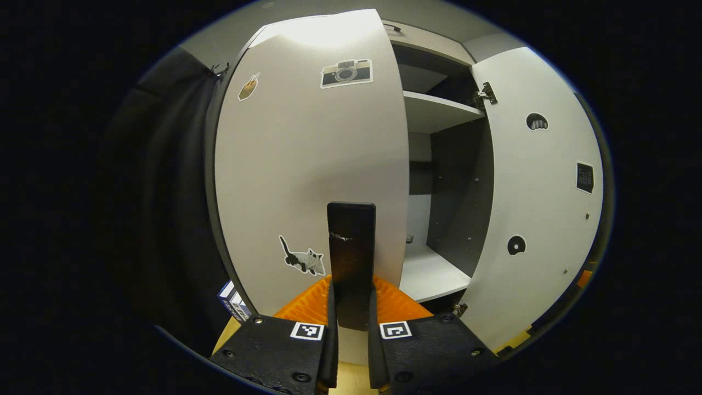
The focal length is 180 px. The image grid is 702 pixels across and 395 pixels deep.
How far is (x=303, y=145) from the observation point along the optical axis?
0.152 m

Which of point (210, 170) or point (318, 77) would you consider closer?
point (318, 77)

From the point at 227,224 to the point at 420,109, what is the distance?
0.420 m

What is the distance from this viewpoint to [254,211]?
18.6 cm

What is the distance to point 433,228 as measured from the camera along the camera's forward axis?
0.527m

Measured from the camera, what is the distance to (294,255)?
186 millimetres

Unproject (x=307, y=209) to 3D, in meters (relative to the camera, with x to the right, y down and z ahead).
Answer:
(-0.042, 0.010, 0.166)

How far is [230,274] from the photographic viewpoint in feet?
0.714

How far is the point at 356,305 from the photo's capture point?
0.111 metres

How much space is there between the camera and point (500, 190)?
244 millimetres

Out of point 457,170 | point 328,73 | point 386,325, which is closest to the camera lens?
point 386,325

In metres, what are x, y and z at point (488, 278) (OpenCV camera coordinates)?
(0.290, 0.188, 0.250)

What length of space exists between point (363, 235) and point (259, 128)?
173 millimetres

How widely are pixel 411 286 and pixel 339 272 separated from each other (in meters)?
0.332

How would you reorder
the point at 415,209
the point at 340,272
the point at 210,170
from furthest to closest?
the point at 415,209
the point at 210,170
the point at 340,272

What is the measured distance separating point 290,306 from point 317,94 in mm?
196

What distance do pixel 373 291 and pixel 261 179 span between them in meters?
0.164

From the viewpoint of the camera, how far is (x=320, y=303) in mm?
90

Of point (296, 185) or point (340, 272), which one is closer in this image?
point (340, 272)

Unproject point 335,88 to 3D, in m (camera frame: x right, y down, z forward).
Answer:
(-0.015, -0.119, 0.133)

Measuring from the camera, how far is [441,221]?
0.483m

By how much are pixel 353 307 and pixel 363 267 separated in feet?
0.152

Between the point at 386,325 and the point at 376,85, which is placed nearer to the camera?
the point at 386,325
